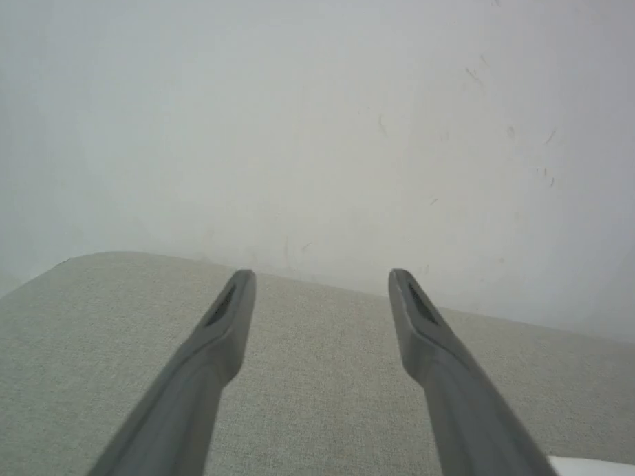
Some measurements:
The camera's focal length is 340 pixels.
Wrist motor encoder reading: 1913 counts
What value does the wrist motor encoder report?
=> 1913 counts
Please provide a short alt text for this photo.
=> Two dark gripper fingers extend over a plain grey surface in front of a pale, marked wall.
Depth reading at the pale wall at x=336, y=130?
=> 21.1 inches.
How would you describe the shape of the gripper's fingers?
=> The fingers are elongated, with rounded tips.
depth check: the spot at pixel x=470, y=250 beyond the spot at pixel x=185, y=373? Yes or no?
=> Yes.
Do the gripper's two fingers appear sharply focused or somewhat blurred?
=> Somewhat blurred
